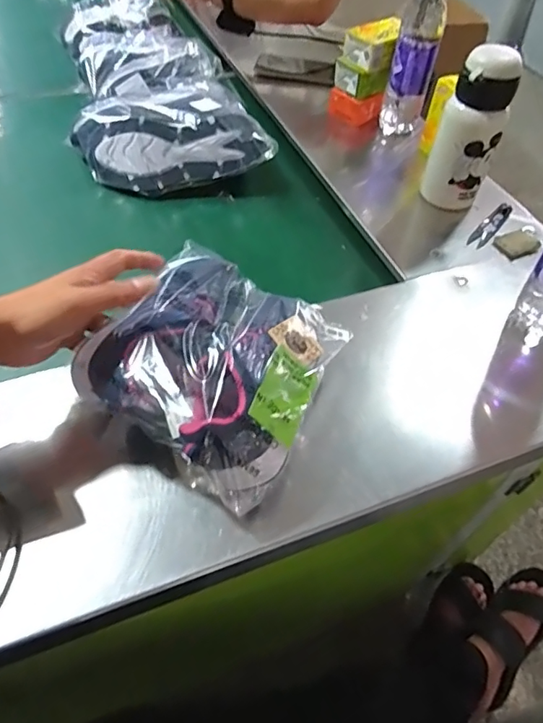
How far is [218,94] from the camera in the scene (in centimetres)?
78.6

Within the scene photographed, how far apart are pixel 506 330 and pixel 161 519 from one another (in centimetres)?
43.1

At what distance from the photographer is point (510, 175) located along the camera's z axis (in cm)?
251.8

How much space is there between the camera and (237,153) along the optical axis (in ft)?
2.437

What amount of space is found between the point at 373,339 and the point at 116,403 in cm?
29.7

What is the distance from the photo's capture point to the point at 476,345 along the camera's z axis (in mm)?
570

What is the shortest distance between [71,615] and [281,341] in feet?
0.872

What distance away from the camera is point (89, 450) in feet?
1.595

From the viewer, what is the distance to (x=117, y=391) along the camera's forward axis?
16.21 inches

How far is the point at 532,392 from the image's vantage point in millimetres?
543

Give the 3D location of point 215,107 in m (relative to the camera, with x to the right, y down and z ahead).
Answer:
(-0.083, -0.375, 0.761)

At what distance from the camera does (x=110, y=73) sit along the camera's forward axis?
2.745 feet

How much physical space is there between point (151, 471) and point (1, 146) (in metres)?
0.676

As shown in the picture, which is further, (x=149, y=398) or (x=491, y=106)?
(x=491, y=106)

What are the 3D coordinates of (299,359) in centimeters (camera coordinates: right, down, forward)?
(2.4, -0.2, 44.8)

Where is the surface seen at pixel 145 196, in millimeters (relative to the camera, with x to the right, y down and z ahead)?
(-184, -242, 755)

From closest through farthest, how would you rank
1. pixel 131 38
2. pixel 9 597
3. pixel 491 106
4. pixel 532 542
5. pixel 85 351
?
pixel 9 597 → pixel 85 351 → pixel 491 106 → pixel 131 38 → pixel 532 542

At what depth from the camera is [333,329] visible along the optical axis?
1.663 feet

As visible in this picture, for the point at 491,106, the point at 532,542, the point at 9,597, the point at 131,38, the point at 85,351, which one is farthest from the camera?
the point at 532,542

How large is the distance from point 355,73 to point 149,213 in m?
0.399

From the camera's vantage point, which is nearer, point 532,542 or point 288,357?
point 288,357

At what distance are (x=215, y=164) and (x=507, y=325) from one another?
0.457 metres

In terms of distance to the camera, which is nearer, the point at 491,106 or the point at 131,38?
the point at 491,106
